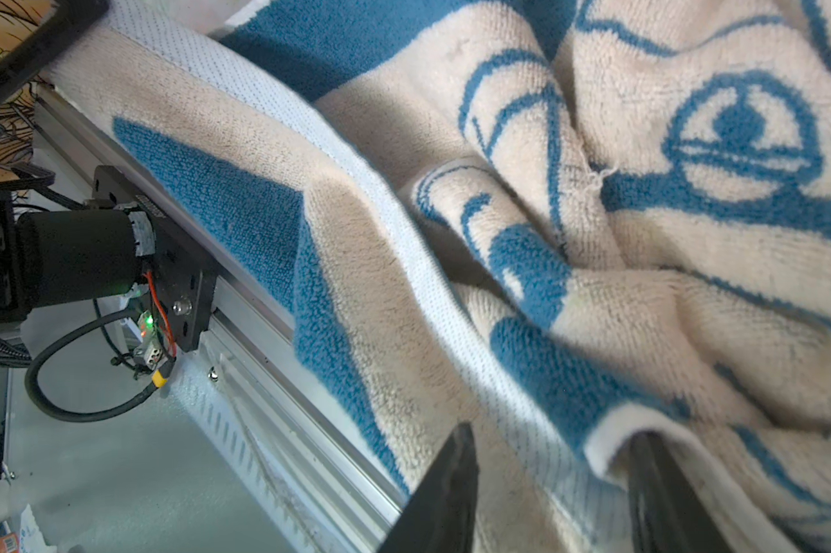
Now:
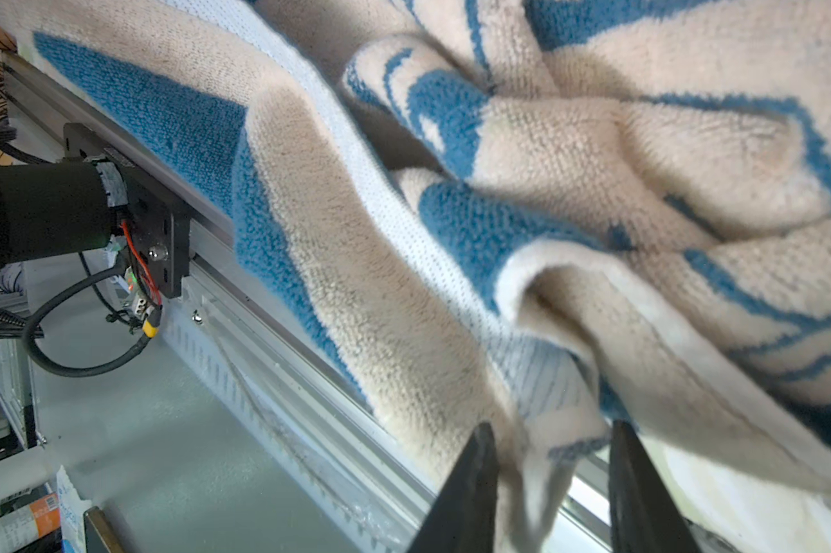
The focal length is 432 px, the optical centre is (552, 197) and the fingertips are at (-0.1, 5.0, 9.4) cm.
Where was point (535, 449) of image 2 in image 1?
out of view
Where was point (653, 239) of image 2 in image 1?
[710, 413]
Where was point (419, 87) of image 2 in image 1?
[504, 243]
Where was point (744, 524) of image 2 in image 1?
out of view
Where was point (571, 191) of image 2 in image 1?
[643, 364]
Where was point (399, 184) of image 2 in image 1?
[465, 304]
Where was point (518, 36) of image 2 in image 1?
[591, 207]
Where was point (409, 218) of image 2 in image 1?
[474, 339]
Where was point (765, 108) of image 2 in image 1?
[808, 318]
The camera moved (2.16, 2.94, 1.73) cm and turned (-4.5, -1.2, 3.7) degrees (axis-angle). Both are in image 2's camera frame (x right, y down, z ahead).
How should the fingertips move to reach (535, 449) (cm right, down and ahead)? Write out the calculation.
Match in image 1: out of view, so can't triangulate
Depth ≈ 8.8 cm
Right of the camera ≈ -0.3 cm
Down from the camera ≈ 4.8 cm
From the fingertips = (right, down, depth) − fingertips = (-0.3, 4.8, 8.8) − (-0.1, 5.0, 9.4) = (-0.2, -0.2, -0.6) cm
Would closing now pinch that exact spot? yes
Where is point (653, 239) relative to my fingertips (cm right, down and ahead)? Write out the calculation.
Match in image 1: (710, 413)
Lens distortion: small, but non-square pixels can throw off triangulation
Depth ≈ 8.3 cm
Right of the camera = (x − centre x) × depth / focal length = (653 − 552) × 8.3 / 432 = 1.9 cm
Down from the camera = (y − centre y) × depth / focal length = (239 − 197) × 8.3 / 432 = 0.8 cm
From the fingertips = (right, down, depth) − fingertips = (1.9, 0.8, 8.3) − (-0.1, 5.0, 9.4) = (2.0, -4.2, -1.1) cm
Would closing now pinch that exact spot? no
